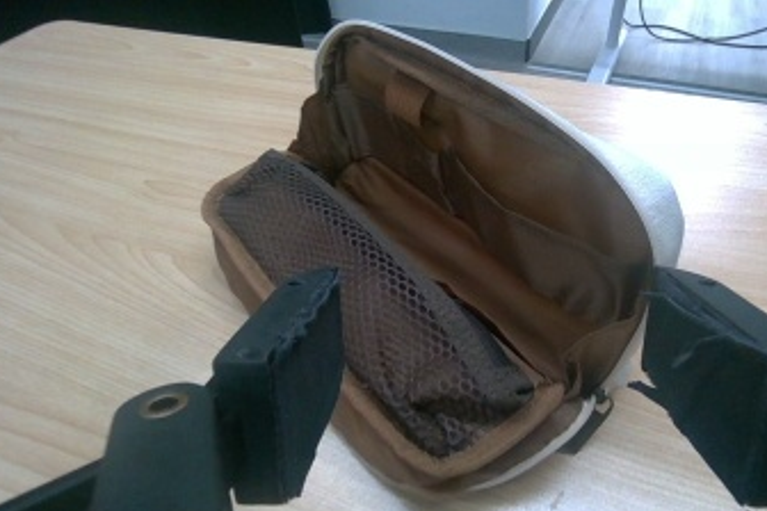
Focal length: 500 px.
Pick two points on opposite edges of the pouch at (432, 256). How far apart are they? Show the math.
True span ≈ 14.8 cm
Edge pixels: (337, 427), (522, 97)
Apparent span = √((522 − 337)² + (427 − 97)²) = 378 px
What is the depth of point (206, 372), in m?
0.241
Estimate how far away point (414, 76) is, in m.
0.216
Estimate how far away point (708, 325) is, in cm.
7.8
